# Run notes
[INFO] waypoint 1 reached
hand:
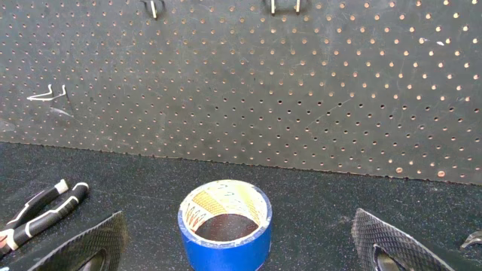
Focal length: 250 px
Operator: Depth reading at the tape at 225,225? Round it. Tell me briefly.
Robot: The camera is 0.29 m from the tape at 225,225.
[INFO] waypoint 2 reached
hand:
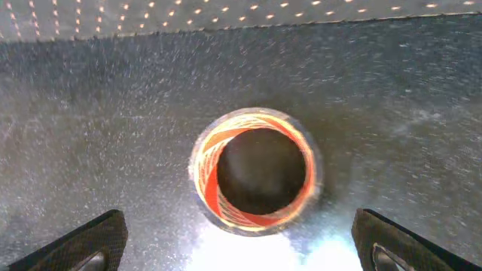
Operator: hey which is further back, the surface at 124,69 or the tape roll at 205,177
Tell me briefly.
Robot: It would be the surface at 124,69.
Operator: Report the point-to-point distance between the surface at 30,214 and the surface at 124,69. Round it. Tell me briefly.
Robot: Somewhere around 0.19 m.
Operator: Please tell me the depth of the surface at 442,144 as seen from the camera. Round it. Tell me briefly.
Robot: About 0.19 m.
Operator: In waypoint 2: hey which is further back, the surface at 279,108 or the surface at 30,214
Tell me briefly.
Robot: The surface at 30,214, I'd say.
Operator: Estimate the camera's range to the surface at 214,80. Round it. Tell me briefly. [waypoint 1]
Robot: Its depth is about 0.34 m.
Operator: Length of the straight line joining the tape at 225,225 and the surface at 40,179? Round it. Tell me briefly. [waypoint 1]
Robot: 0.30 m or so.
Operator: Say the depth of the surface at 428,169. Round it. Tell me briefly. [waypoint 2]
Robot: Its depth is about 0.19 m.
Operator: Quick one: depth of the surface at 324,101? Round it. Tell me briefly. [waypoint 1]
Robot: 0.33 m from the camera.
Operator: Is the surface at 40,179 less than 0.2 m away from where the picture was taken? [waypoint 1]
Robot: No.
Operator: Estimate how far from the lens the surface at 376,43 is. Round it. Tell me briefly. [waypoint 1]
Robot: Maybe 0.29 m.
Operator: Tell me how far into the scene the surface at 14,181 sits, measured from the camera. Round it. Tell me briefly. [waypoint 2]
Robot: The depth is 0.27 m.
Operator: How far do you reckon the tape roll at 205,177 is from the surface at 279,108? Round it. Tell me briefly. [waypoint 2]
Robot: Roughly 0.09 m.
